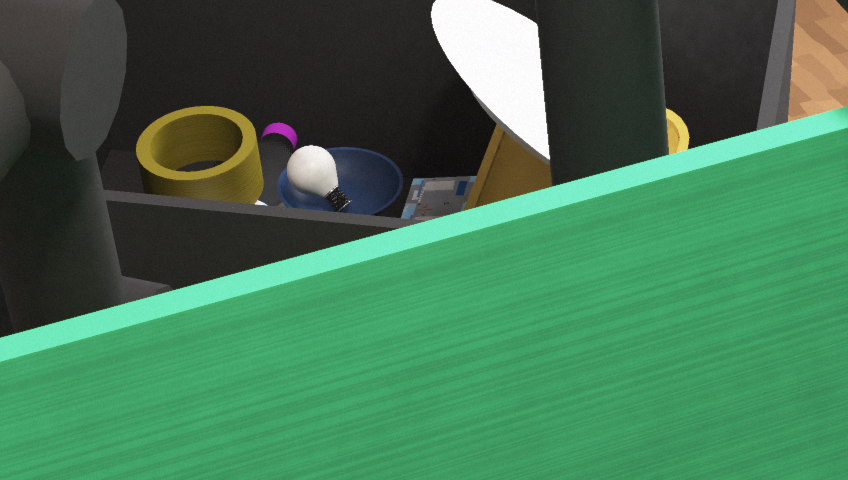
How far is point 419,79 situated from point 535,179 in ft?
0.606

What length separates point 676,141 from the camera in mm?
2675

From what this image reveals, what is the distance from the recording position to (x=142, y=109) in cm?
285.8

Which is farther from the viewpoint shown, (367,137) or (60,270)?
(367,137)

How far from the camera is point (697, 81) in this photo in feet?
9.003

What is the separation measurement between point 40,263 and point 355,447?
400 millimetres

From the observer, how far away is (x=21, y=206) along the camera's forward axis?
7.113 feet

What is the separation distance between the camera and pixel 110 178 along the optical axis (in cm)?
285.0

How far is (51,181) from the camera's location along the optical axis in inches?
84.90

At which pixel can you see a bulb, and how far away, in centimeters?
(316, 175), 258.2 centimeters

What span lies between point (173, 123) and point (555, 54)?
0.626m

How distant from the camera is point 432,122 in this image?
9.229 feet

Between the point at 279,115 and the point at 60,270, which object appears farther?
the point at 279,115

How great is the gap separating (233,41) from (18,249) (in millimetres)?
633

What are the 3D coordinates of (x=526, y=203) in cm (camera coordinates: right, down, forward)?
(5.8, -2.1, 186.5)

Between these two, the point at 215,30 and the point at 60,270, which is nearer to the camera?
the point at 60,270

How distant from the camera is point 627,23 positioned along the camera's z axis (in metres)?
2.097

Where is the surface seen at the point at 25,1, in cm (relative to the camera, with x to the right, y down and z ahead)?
(-25.3, -15.1, 208.8)
